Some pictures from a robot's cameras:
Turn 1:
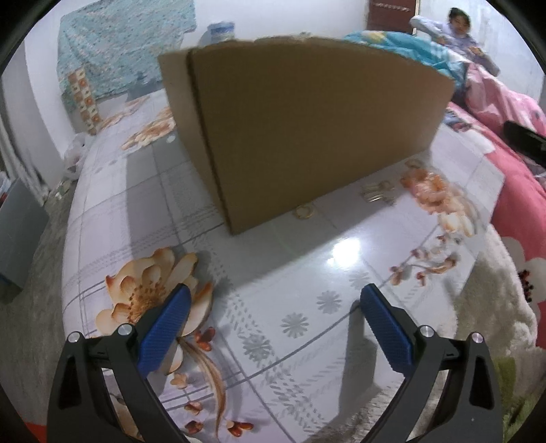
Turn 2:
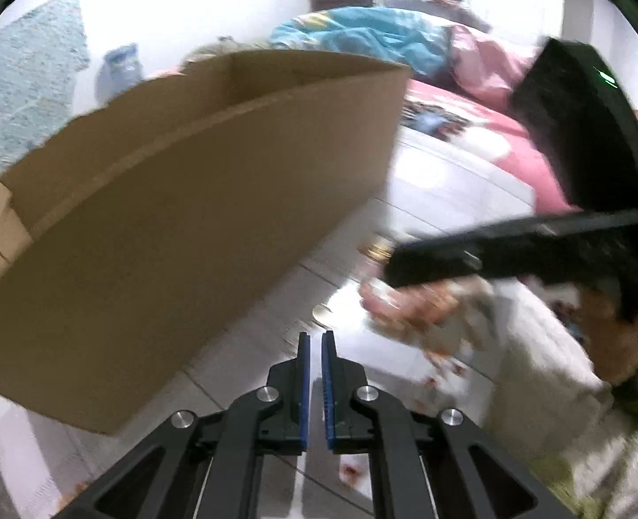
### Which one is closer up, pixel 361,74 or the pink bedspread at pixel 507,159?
Pixel 361,74.

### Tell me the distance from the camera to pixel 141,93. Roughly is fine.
About 19 centimeters.

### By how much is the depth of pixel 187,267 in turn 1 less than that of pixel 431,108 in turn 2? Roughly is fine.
20 centimeters.

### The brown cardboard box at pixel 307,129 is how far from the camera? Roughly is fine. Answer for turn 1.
About 10 centimeters.

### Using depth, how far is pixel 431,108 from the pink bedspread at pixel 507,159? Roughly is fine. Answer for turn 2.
About 13 centimeters.

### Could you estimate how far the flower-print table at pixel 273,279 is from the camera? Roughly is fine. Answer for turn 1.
About 12 centimeters.

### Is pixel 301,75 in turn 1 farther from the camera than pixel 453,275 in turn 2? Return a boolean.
False

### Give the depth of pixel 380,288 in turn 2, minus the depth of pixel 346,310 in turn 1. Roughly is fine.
6 centimeters.

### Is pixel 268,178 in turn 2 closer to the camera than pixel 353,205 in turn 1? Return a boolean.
True

